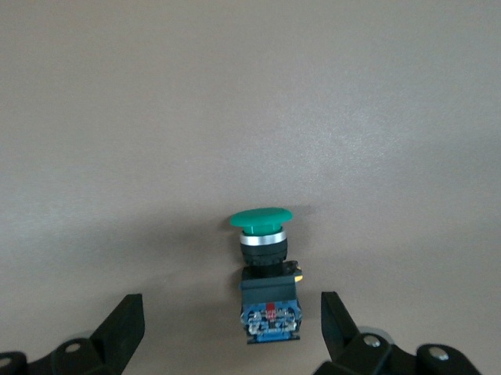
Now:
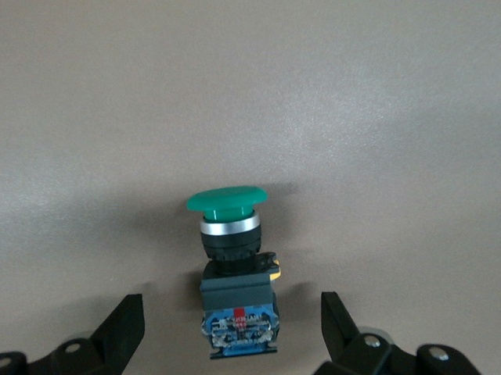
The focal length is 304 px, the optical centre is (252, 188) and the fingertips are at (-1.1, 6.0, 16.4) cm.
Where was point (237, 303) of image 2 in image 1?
[269, 299]
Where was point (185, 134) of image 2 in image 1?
[226, 166]
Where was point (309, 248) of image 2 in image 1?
[324, 258]
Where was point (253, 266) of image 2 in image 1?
[281, 271]
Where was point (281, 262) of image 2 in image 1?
[302, 267]
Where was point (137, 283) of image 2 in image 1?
[186, 284]
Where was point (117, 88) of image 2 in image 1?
[172, 129]
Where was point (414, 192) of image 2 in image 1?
[409, 214]
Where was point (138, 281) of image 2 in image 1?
[186, 282]
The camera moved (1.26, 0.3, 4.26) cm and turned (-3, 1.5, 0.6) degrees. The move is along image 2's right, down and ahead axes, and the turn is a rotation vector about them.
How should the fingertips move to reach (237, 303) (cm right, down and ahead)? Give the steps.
Match in image 1: (269, 299)
Lens distortion: small
With the camera's turn undone = (269, 299) rotated by (3, -1.5, -0.6) degrees = (262, 281)
Disparity in x = 262 - 237 = 25 px
Pixels from centre = 262 - 252 = 10 px
Depth = (focal length × move right - pixels from centre × move ahead) / disparity = (304 × 1.26 - 10 × 4.26) / 25 = (383.04 - 42.6) / 25 = 340.44 / 25 = 13.6 cm
Right of the camera = (x - centre x) × depth / focal length = (237 - 252) × 13.6 / 304 = -0.7 cm
Down from the camera = (y - centre y) × depth / focal length = (303 - 188) × 13.6 / 304 = 5.1 cm
From the fingertips = (right, down, depth) - fingertips = (-0.7, 5.1, 13.6) - (-1.1, 6.0, 16.4) = (0.4, -0.9, -2.8) cm
If I closed now, would that point be between the fingertips? maybe
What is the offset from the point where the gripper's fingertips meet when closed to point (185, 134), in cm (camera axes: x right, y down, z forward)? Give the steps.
Match in image 1: (226, 166)
Lens distortion: small
With the camera's turn undone = (226, 166) rotated by (3, -1.5, -0.6) degrees = (217, 150)
Disparity in x = 217 - 185 = 32 px
Pixels from centre = 217 - 252 = -35 px
Depth = (focal length × move right - pixels from centre × move ahead) / disparity = (304 × 1.26 - (-35) × 4.26) / 32 = (383.04 - (-149.1)) / 32 = 532.14 / 32 = 16.6 cm
Right of the camera = (x - centre x) × depth / focal length = (185 - 252) × 16.6 / 304 = -3.7 cm
Down from the camera = (y - centre y) × depth / focal length = (134 - 188) × 16.6 / 304 = -2.9 cm
From the fingertips = (right, down, depth) - fingertips = (-3.7, -2.9, 16.6) - (-1.1, 6.0, 16.4) = (-2.6, -8.9, 0.2) cm
If I closed now, would that point be between the fingertips? no
